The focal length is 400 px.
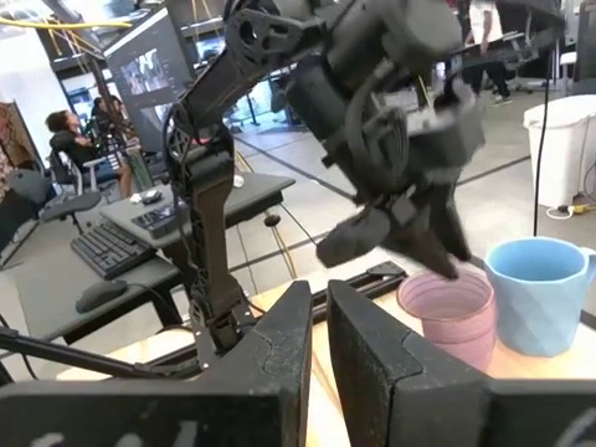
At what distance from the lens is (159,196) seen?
1.341 m

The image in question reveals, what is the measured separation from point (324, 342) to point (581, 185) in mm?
2704

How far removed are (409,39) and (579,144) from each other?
279.3cm

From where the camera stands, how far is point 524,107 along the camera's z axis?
16.306 feet

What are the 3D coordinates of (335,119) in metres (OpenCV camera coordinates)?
(0.029, -0.080, 0.312)

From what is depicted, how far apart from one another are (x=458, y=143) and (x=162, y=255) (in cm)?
94.9

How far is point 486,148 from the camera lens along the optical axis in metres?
4.013

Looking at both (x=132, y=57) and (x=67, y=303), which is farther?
(x=132, y=57)

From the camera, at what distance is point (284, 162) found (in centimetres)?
512.6

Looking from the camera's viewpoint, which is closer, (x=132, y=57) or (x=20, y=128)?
(x=132, y=57)

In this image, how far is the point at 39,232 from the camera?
3.862 m

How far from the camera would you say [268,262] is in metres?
2.884

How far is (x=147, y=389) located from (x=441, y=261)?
1.100ft

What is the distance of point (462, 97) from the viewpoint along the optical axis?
11.76 inches

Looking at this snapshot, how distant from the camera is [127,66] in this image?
1.226m

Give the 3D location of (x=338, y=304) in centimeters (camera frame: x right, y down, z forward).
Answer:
(0.9, 1.9, 9.2)

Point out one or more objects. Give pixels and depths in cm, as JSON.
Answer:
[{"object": "light blue mug", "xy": [537, 294], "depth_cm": 38.0}, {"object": "lilac mug", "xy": [450, 314], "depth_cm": 38.3}]

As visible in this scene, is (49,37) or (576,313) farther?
(49,37)
